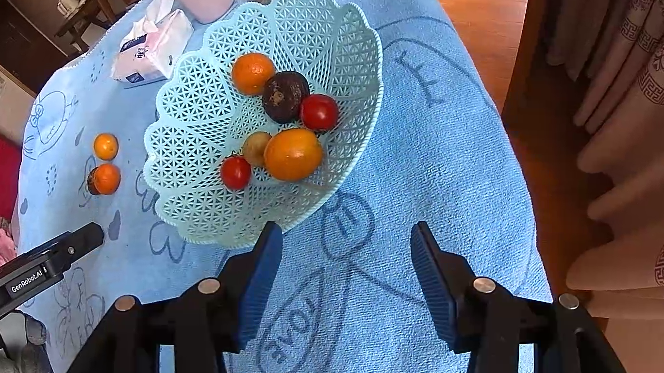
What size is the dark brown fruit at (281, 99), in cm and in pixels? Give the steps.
Physical span ≈ 4.1 cm
Edge pixels: (272, 119), (295, 72)
Span in pixels = √((295 - 272)² + (119 - 72)²) = 52 px
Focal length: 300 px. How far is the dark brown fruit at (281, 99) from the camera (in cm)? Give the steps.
Depth = focal length × physical span / span in pixels = 300 × 4.1 / 52 = 23.7 cm
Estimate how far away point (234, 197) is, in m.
0.227
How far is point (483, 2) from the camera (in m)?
1.140
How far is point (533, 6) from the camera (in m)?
0.460
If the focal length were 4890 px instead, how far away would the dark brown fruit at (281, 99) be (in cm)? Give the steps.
Depth = focal length × physical span / span in pixels = 4890 × 4.1 / 52 = 385.6 cm
